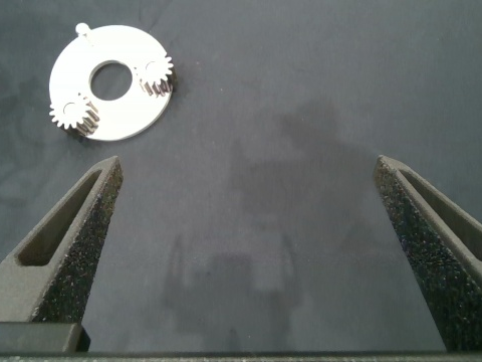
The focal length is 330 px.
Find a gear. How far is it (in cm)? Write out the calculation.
Location: (156, 73)
Edges: (152, 62), (164, 95)
Apparent size = √((164 − 152)² + (95 − 62)²) = 35 px
Physical size ≈ 3.7 cm
Depth = focal length × physical size / apparent size = 330 × 3.7 / 35 = 34.9 cm
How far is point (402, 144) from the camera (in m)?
0.338
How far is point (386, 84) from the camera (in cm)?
35.2
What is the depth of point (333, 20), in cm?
37.2
